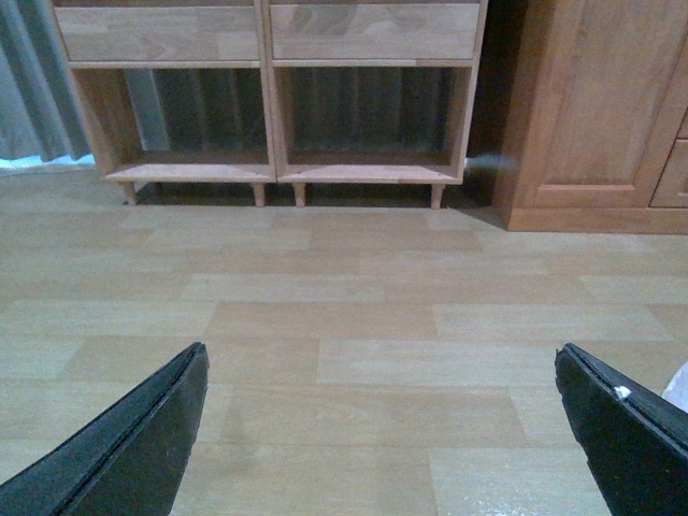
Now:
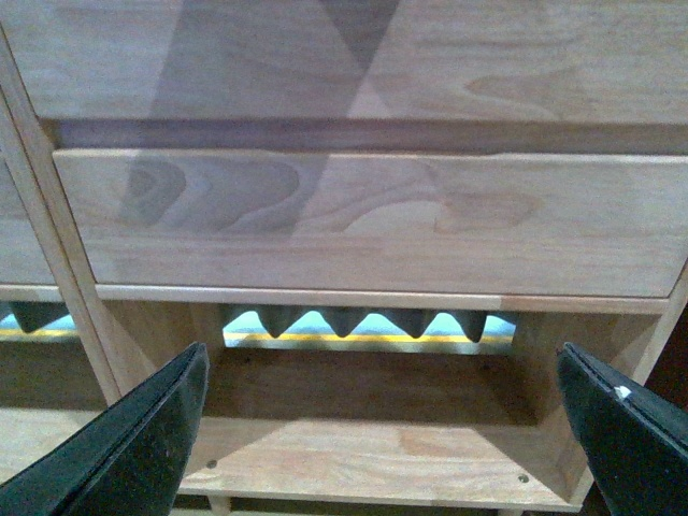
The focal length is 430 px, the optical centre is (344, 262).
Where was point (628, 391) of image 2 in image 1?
on the gripper
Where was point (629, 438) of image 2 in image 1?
on the gripper
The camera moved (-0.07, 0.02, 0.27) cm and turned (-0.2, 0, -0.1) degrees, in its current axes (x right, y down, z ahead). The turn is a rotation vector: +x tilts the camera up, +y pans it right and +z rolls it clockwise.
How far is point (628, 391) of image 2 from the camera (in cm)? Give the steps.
Match in image 1: it moves with the camera, so can't triangulate
Depth by eye ≈ 8.0 cm
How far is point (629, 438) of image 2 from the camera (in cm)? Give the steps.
Match in image 1: it moves with the camera, so can't triangulate
Depth by eye ≈ 7.8 cm
